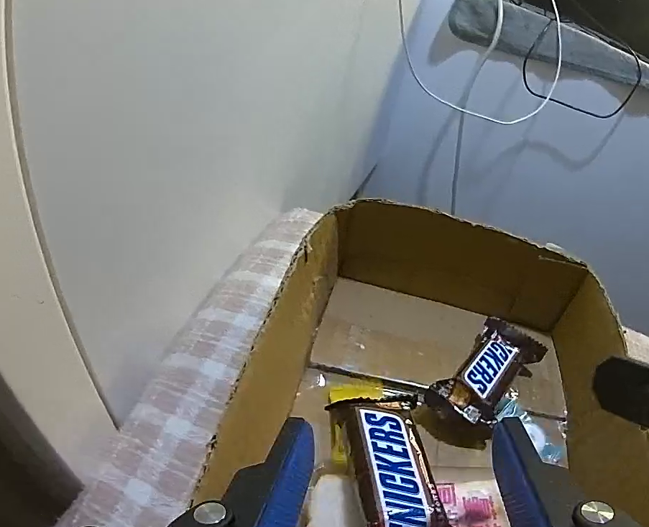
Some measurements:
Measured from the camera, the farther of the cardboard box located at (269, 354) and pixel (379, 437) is the cardboard box located at (269, 354).
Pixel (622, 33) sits 101 centimeters from the camera.
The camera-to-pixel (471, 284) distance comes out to 28 centimeters.
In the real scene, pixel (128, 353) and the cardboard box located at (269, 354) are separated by 9 centimeters, point to point.
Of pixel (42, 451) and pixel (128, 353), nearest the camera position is pixel (42, 451).
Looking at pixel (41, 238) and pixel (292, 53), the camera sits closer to pixel (41, 238).
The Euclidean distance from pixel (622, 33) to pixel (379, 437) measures 147 centimeters.
